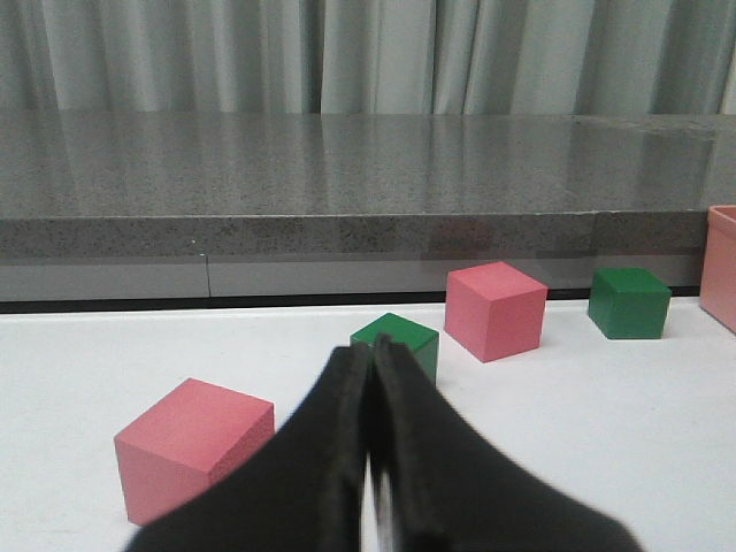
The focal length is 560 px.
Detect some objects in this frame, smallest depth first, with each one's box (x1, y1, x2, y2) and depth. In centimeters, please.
1. red cube: [114, 378, 274, 524]; 30.2 cm
2. green cube: [351, 313, 439, 382]; 41.7 cm
3. red cube: [445, 262, 547, 362]; 46.1 cm
4. green cube: [588, 268, 672, 339]; 49.8 cm

